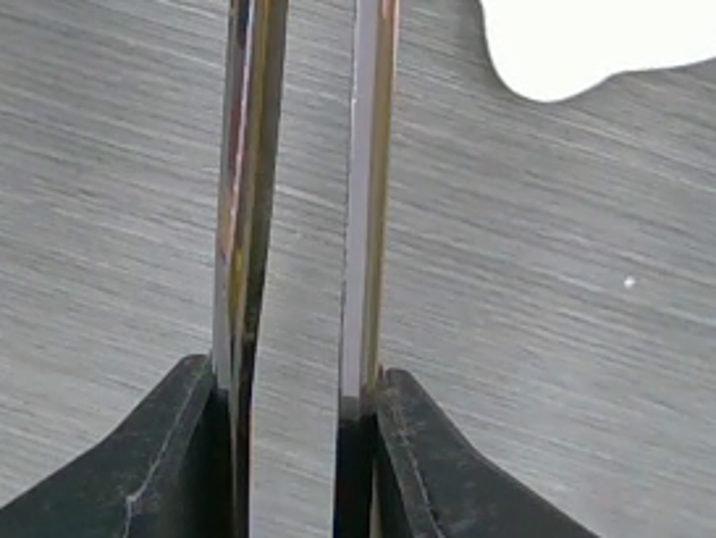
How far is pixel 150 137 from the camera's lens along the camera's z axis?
0.347 m

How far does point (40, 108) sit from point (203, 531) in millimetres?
252

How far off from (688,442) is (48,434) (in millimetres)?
210

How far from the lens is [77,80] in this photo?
1.142ft

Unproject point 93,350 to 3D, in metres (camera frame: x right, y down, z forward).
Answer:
(-0.087, 0.027, 0.334)

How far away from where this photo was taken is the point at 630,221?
0.356 metres

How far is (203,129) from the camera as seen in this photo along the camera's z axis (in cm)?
34.9

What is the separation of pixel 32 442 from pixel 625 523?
0.195 meters

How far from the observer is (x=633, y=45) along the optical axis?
34.4 cm

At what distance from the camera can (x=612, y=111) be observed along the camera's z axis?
36.2 cm

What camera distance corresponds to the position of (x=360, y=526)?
0.126 meters

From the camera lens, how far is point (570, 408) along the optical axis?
0.344 m

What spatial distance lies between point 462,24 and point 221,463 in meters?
0.263

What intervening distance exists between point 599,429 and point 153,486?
0.268 meters

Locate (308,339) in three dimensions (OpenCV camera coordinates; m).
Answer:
(-0.017, 0.023, 0.340)

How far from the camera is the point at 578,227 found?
0.354m

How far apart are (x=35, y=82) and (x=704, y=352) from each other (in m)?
0.245

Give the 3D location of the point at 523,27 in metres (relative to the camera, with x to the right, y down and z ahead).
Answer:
(0.054, -0.079, 0.341)
